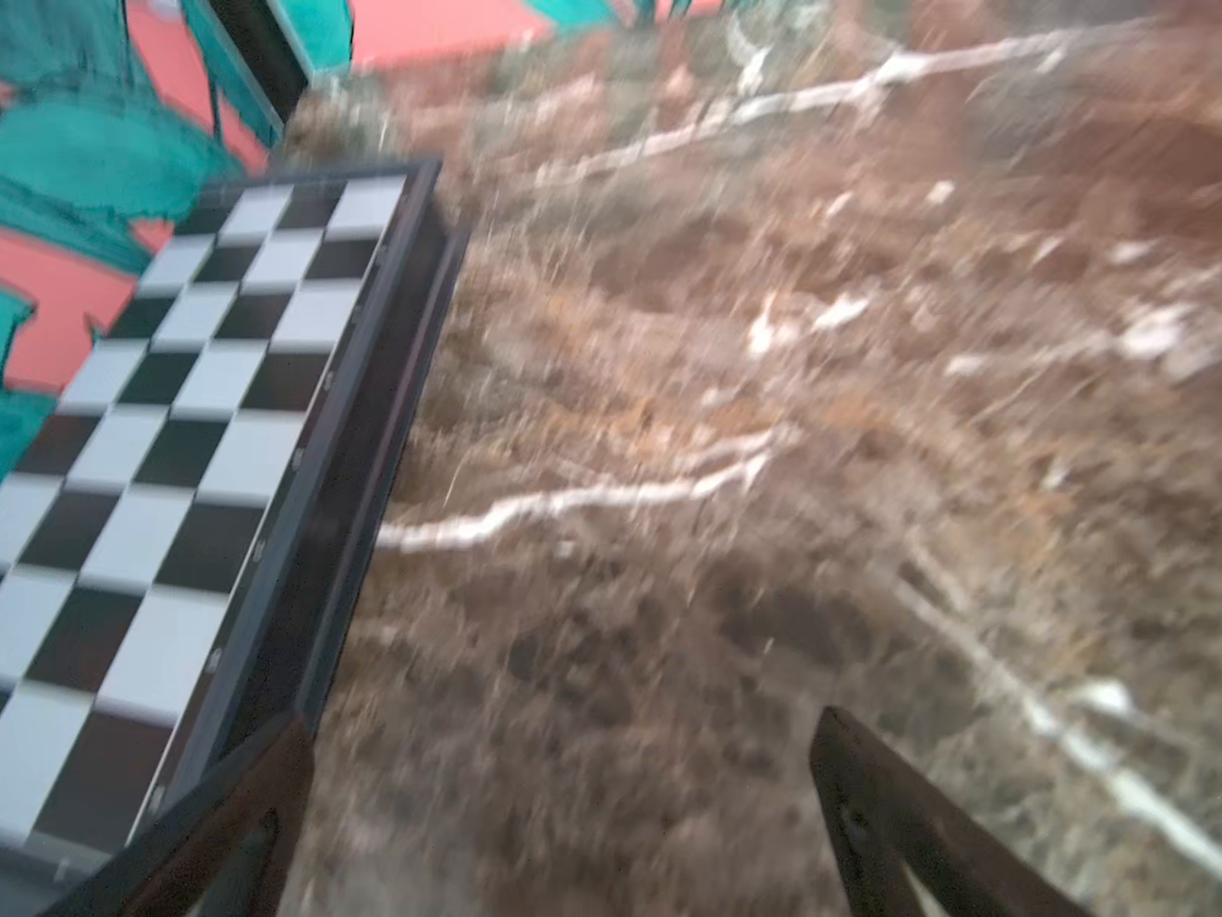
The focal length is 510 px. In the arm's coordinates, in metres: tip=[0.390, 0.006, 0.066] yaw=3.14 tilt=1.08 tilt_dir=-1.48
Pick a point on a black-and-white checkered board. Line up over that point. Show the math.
Black-and-white checkered board: pixel (6, 730)
Going straight down, the gripper lands at: (591, 761)
Offset right in the image ~ -0.151 m
Offset up in the image ~ 0.007 m
Image right, in the arm's axes = (cos(yaw), sin(yaw)) = (cos(3.14), sin(3.14)) = (-1.000, 0.002)
Image up, in the arm's axes = (-sin(yaw), cos(yaw)) = (-0.002, -1.000)
Move = offset right * image right + offset up * image up = -0.151 * (-1.000, 0.002) + 0.007 * (-0.002, -1.000) = (0.151, -0.007) m
Target = tip + move = (0.390, 0.006) + (0.151, -0.007) = (0.541, -0.001) m
Distance to move = sqrt(0.151**2 + (-0.007)**2) = 0.151 m
Lined up already (within 0.02 m)? 0.151 >= 0.02, so no
